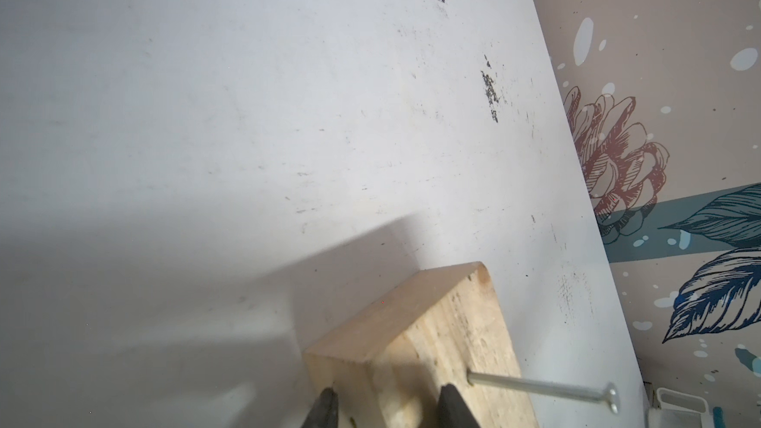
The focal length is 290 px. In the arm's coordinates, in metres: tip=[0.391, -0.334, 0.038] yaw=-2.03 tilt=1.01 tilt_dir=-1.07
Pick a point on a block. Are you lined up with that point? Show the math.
Block: pixel (421, 363)
Going straight down, the gripper lands at: (385, 398)
Offset right in the picture ~ 0.004 m
Offset up in the picture ~ 0.011 m
Picture right, in the arm's axes = (cos(yaw), sin(yaw)) = (cos(-2.03), sin(-2.03)) = (-0.443, -0.896)
Picture up, in the arm's axes = (-sin(yaw), cos(yaw)) = (0.896, -0.443)
Move = offset right * picture right + offset up * picture up = 0.004 * (-0.443, -0.896) + 0.011 * (0.896, -0.443) = (0.008, -0.008) m
New position = tip + move = (0.391, -0.334) + (0.008, -0.008) = (0.399, -0.342) m
Distance to move = sqrt(0.008**2 + (-0.008)**2) = 0.011 m
Lined up (within 0.02 m)? 0.011 < 0.02, so yes
